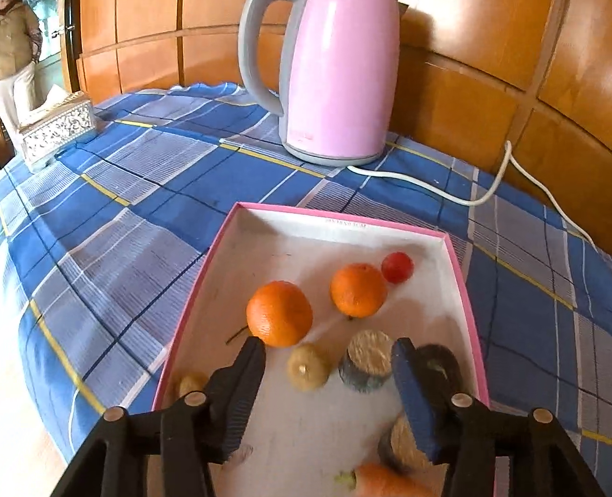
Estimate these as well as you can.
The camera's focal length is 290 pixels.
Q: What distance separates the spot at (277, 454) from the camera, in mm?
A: 133mm
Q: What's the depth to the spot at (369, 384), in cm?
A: 15.4cm
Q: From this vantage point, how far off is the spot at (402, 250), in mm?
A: 246mm
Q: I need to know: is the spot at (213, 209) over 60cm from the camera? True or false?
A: False
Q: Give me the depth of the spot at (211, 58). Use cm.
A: 55.7cm
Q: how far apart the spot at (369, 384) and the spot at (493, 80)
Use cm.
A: 46.1cm
